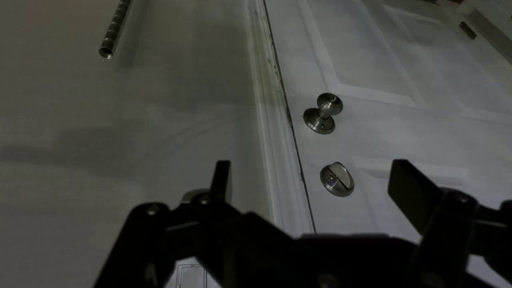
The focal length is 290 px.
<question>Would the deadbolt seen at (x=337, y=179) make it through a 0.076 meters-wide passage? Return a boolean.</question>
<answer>True</answer>
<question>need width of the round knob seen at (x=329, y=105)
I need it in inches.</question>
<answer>Approximately 1.8 inches.</answer>
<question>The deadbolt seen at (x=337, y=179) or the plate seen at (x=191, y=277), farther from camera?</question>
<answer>The deadbolt.</answer>
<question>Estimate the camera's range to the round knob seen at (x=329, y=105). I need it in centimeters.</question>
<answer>Approximately 55.8 centimeters.</answer>
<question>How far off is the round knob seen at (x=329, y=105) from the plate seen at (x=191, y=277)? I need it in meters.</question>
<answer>Approximately 0.381 meters.</answer>
